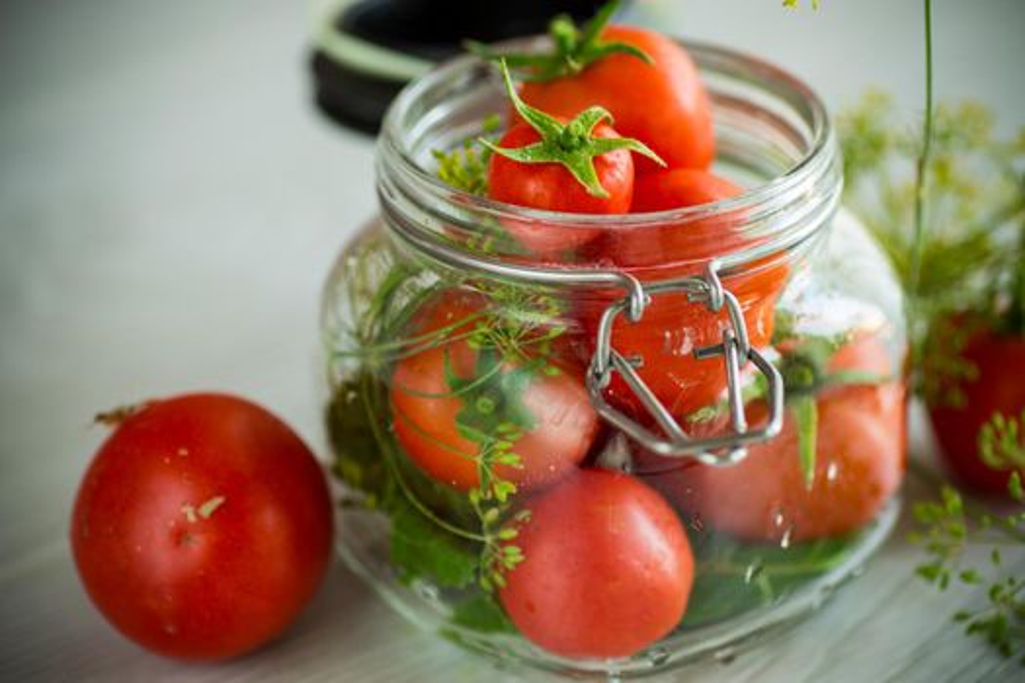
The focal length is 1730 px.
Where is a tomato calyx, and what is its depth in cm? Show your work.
Location: (567, 141)
Endpoints: (481, 139), (664, 164)
Size in pixels = sqrt((664 - 481)**2 + (164 - 139)**2) = 185 px
True size ~ 3.9 cm
Depth = focal length * true size / size in pixels = 1730 * 3.9 / 185 = 36.5 cm
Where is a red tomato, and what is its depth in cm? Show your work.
Location: (202, 527)
Endpoints: (163, 652), (241, 401)
Size in pixels = sqrt((241 - 163)**2 + (652 - 401)**2) = 263 px
True size ~ 6.2 cm
Depth = focal length * true size / size in pixels = 1730 * 6.2 / 263 = 40.8 cm
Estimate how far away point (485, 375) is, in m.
0.383
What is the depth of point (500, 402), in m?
0.383
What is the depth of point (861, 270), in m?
0.438
